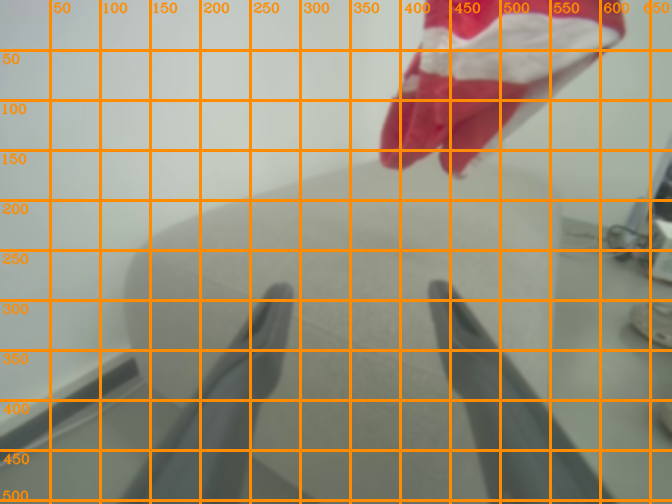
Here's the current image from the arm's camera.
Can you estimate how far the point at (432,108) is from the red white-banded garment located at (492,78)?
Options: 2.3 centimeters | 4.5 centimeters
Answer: 4.5 centimeters
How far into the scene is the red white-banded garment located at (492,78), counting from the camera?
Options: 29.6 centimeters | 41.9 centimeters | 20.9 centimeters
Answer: 20.9 centimeters
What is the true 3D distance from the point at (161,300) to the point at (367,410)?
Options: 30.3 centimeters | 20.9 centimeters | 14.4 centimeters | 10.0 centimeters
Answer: 30.3 centimeters
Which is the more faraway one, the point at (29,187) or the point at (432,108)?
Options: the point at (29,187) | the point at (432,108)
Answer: the point at (29,187)
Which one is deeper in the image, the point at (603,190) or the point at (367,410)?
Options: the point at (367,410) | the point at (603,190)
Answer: the point at (603,190)
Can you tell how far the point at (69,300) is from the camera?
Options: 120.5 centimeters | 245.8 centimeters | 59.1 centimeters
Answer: 59.1 centimeters
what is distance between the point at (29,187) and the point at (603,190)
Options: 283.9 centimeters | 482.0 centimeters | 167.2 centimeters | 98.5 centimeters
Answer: 167.2 centimeters
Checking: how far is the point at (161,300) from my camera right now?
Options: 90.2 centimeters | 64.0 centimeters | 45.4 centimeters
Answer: 45.4 centimeters
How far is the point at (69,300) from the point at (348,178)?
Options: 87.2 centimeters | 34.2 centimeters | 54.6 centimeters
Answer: 54.6 centimeters
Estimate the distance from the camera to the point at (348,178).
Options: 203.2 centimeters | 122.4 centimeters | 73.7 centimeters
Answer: 73.7 centimeters
